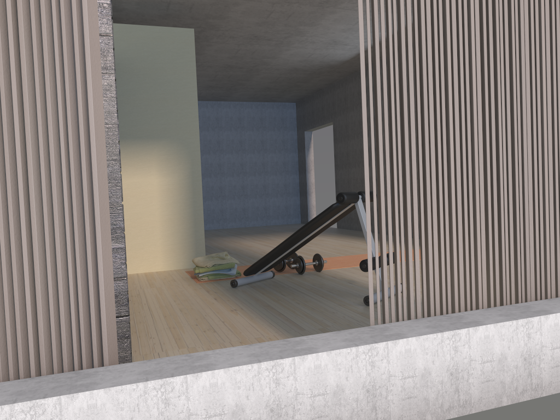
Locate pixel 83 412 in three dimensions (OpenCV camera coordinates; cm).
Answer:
(-53, 54, 131)

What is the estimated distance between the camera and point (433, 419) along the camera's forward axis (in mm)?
1684

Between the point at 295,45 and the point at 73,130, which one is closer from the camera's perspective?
the point at 73,130

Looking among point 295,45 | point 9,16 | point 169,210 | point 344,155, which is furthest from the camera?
point 344,155

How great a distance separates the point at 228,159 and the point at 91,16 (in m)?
9.15

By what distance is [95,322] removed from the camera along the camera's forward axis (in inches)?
59.5

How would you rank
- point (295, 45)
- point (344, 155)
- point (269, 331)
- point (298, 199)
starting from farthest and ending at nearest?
1. point (298, 199)
2. point (344, 155)
3. point (295, 45)
4. point (269, 331)

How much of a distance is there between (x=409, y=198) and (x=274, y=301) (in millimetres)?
1793

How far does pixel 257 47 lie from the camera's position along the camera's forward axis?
22.0 ft

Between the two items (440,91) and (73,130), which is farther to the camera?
(440,91)

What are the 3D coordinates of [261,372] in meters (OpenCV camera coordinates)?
(-0.06, 0.49, 1.47)

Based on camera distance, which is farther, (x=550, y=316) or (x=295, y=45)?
(x=295, y=45)

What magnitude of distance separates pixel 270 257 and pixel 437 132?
2142 mm

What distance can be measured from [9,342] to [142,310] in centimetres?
193

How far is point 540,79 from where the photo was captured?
2.11 metres

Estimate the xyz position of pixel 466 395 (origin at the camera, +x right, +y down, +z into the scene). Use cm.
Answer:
(67, 66, 173)

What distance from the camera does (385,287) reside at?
1.85 m

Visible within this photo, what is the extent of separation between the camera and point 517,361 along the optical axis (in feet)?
5.91

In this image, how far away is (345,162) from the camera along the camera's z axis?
894 centimetres

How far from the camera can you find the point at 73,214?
1501 millimetres

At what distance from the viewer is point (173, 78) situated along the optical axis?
5026mm

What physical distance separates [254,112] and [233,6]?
5.58 metres

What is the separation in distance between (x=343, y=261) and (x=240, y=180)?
593 centimetres
